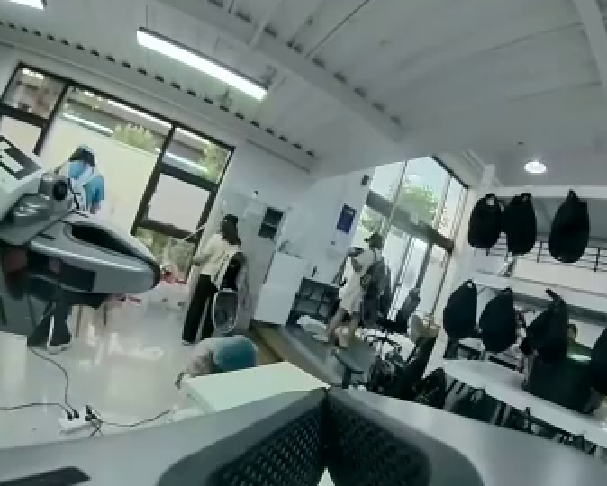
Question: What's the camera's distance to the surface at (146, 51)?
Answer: 2590 millimetres

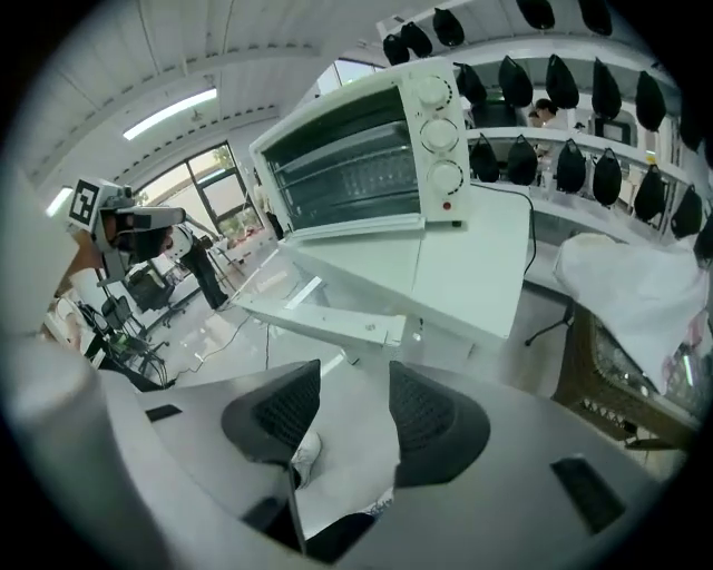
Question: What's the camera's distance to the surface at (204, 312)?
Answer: 1996 millimetres

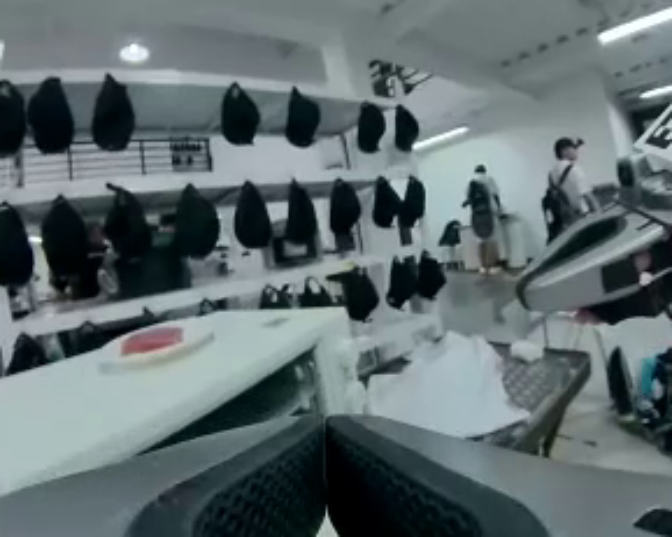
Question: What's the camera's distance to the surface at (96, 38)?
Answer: 3915 millimetres

